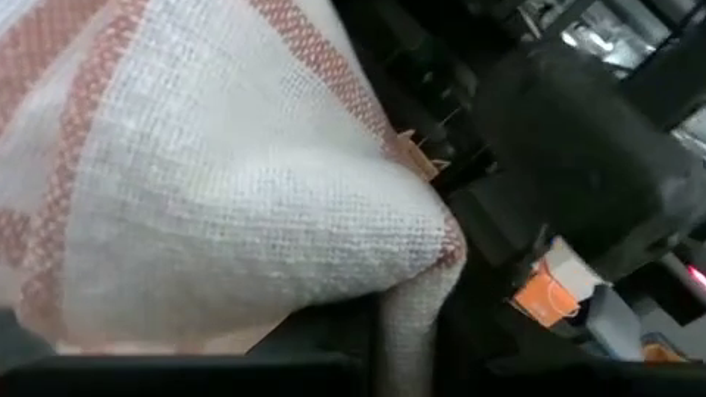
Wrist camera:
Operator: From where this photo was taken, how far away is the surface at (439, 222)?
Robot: Around 75 millimetres.
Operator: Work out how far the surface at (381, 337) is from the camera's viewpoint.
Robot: Around 74 millimetres.
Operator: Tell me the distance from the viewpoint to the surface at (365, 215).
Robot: Around 71 millimetres.
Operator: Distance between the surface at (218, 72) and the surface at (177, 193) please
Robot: Around 20 millimetres.
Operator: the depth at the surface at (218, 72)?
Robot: Around 71 millimetres.
